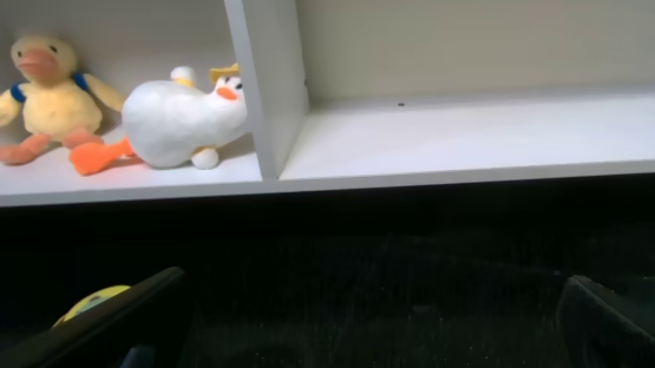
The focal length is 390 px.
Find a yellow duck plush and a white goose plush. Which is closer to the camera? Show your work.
Yellow duck plush: at (56, 91), depth ~ 39.3 cm
White goose plush: at (182, 122), depth ~ 31.7 cm
Comparison: 31.7 < 39.3
Closer to the camera: white goose plush
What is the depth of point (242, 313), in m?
0.31
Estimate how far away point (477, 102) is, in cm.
45.1
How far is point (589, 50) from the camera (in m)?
0.47
